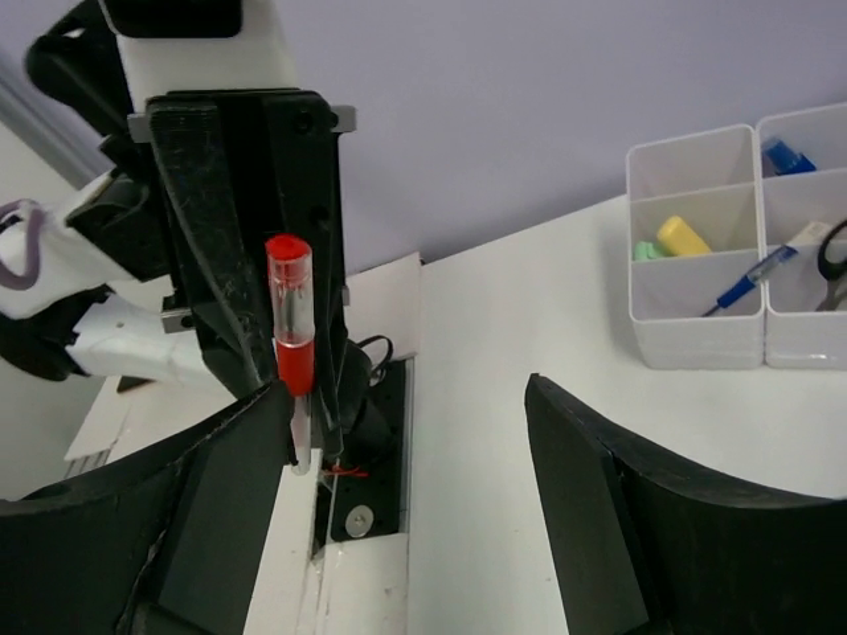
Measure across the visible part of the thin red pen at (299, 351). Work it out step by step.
Actual span ≈ 1.1 cm
Endpoints: (275, 354), (314, 350)
Span in the image = sqrt((314 - 275)^2 + (354 - 350)^2) = 39 px
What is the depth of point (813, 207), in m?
0.395
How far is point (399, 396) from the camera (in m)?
0.566
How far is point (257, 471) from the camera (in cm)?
11.8
